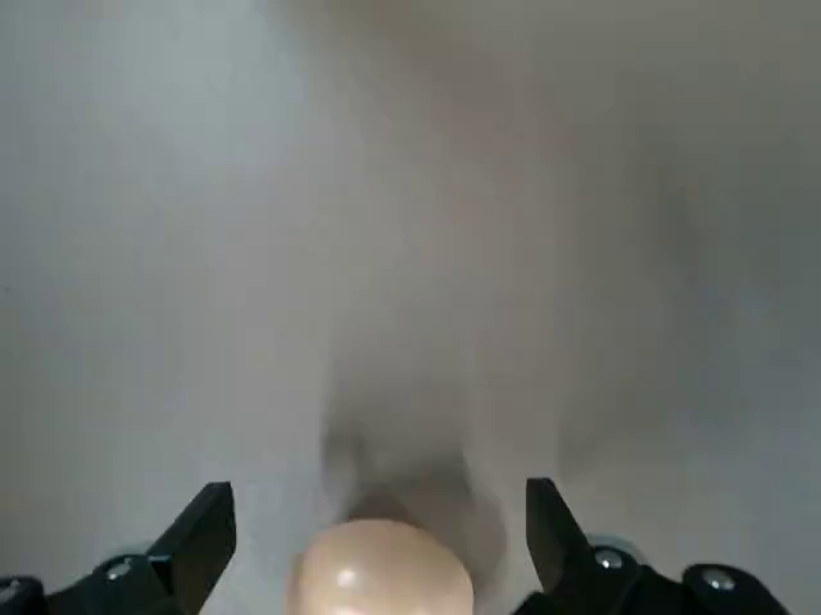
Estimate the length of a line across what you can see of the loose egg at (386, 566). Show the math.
Actual span: about 5.2 cm
Opposite edges: (295, 566), (465, 566)
Span in pixels = 465 - 295 = 170 px
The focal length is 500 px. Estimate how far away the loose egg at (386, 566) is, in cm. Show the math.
Distance from the camera = focal length * actual span / span in pixels = 500 * 5.2 / 170 = 15.3 cm
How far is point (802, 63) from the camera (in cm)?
18.1
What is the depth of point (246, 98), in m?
0.209
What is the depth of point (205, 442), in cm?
18.5
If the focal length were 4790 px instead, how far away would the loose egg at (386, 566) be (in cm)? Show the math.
Distance from the camera = focal length * actual span / span in pixels = 4790 * 5.2 / 170 = 146.5 cm
